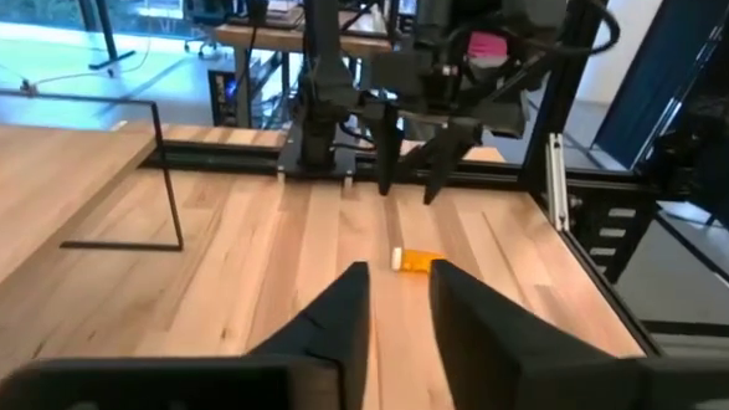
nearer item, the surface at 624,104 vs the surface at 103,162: surface at 103,162
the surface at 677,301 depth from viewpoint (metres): 1.84
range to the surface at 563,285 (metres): 0.49
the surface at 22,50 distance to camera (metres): 3.86
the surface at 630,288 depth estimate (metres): 1.89
